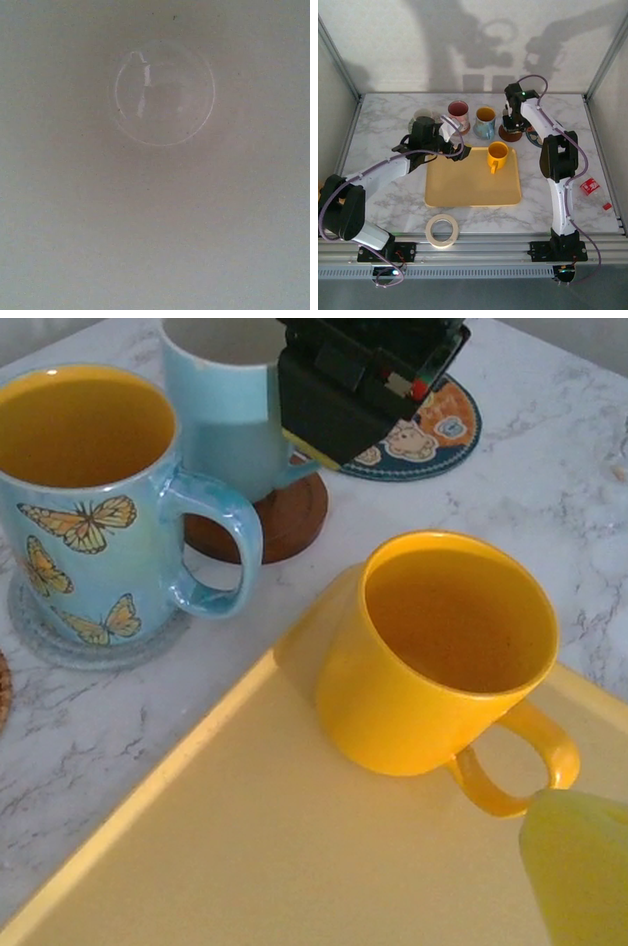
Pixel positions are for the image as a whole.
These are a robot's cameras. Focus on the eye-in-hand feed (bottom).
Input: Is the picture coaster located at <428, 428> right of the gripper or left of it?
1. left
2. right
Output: 2. right
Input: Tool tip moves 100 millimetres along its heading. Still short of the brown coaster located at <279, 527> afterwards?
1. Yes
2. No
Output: 1. Yes
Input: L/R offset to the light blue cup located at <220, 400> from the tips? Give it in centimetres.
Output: Left by 1.5 centimetres
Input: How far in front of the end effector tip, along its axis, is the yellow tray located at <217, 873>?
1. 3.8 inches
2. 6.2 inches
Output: 1. 3.8 inches
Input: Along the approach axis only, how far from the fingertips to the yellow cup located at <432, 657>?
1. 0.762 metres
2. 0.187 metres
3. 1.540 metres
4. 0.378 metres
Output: 2. 0.187 metres
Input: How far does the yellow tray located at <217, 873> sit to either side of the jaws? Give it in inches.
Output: Left by 0.5 inches
